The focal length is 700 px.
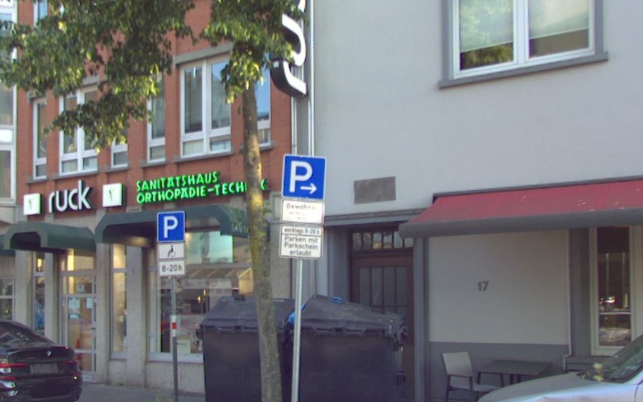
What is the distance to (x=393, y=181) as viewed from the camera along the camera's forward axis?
10.9 meters

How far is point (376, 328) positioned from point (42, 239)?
265 inches

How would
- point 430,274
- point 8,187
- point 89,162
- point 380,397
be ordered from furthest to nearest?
point 8,187 → point 89,162 → point 430,274 → point 380,397

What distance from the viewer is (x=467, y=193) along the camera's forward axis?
10.3 metres

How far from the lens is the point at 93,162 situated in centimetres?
1346

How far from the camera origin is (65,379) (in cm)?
869

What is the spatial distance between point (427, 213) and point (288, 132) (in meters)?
3.21

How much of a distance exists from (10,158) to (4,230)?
5.93 feet

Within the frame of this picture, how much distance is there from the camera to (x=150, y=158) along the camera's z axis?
12.8 meters

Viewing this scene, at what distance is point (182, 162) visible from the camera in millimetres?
12373

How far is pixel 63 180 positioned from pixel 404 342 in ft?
27.5

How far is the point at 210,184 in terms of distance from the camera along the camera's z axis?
475 inches

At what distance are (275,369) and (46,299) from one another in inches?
305

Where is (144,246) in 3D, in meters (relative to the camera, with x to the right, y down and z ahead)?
(-3.15, 0.76, 12.28)

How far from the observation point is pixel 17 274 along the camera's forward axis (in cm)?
1365

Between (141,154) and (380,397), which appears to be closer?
(380,397)

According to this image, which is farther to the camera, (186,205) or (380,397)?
(186,205)

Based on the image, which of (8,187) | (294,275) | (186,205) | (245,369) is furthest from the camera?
(8,187)

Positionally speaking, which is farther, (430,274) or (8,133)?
(8,133)

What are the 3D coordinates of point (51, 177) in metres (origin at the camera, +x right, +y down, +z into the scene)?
(-5.42, -0.50, 13.58)

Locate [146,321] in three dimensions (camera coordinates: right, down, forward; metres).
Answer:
(-3.16, 2.11, 12.37)

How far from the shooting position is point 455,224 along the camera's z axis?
332 inches

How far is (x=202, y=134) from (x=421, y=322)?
4.92 m
